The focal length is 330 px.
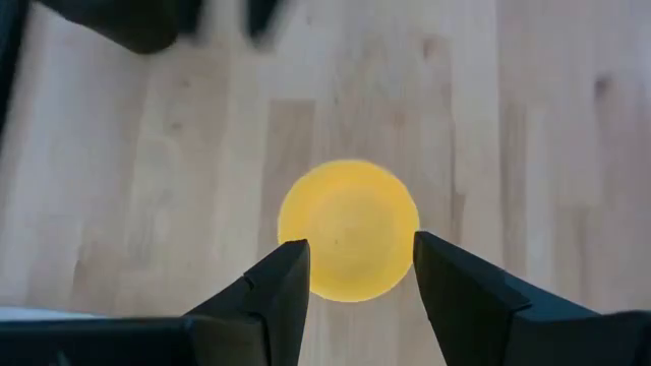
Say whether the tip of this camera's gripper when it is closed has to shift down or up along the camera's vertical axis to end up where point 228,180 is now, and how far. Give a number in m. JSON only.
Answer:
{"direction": "up", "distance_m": 0.025}

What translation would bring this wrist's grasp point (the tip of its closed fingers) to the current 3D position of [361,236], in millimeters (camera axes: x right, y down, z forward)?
(22, 29, 209)

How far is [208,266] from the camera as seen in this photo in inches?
12.84

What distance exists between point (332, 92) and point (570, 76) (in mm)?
244

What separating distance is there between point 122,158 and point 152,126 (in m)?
0.046

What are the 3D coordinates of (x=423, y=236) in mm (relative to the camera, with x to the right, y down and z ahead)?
(29, 15, 102)

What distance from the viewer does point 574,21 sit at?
343mm

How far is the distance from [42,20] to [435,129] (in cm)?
47.3

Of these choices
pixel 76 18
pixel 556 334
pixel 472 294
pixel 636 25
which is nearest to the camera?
pixel 556 334

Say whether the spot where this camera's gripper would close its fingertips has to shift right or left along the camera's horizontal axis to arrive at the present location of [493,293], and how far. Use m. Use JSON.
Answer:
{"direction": "right", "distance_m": 0.023}

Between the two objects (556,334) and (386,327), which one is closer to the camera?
(556,334)

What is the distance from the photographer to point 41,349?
0.037 metres

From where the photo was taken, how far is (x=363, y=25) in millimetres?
358

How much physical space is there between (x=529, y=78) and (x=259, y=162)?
0.291 metres

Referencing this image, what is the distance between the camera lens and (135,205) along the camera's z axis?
342mm

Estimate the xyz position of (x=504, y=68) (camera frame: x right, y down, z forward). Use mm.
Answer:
(183, -123, 340)

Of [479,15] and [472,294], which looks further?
[479,15]

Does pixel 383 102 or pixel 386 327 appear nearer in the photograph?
pixel 386 327

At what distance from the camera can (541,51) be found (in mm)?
340

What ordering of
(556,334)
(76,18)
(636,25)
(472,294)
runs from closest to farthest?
(556,334) → (472,294) → (76,18) → (636,25)

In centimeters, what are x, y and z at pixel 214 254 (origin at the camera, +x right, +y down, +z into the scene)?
(-11.4, 6.8, 32.8)

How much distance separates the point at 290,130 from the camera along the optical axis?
344mm

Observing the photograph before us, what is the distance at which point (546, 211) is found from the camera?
1.027 feet

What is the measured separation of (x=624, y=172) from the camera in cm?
31.4

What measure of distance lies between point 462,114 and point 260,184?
0.218 m

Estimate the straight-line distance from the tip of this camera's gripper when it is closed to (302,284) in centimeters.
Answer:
2.7

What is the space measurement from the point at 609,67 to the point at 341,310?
365 mm
